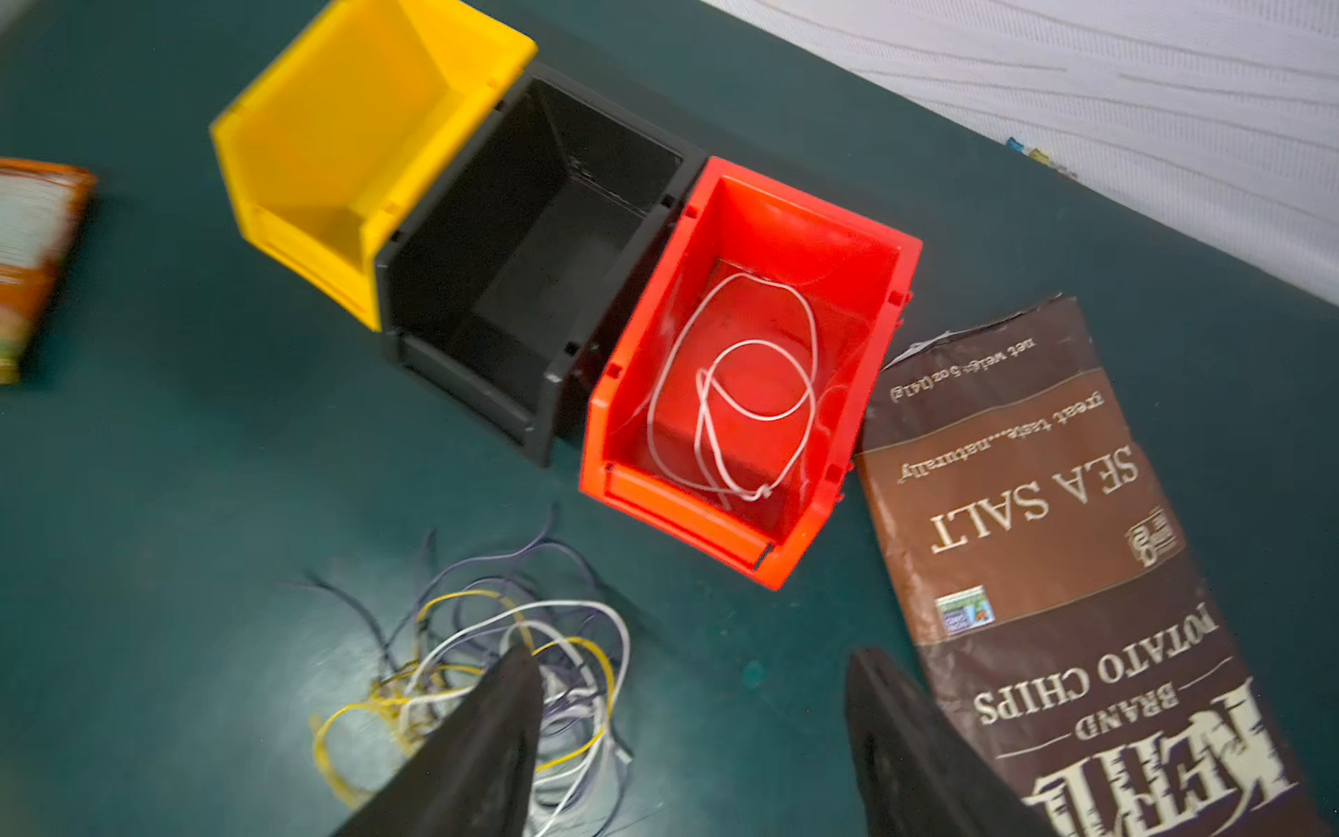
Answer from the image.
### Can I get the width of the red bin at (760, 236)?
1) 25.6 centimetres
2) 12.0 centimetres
2

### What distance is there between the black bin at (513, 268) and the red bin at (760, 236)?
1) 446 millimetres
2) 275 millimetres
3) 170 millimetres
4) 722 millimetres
3

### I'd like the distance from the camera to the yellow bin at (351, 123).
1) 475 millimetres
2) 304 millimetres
2

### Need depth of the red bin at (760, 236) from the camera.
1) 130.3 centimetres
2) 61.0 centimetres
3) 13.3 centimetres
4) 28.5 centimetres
4

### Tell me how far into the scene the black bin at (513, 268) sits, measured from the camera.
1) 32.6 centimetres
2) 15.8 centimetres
1

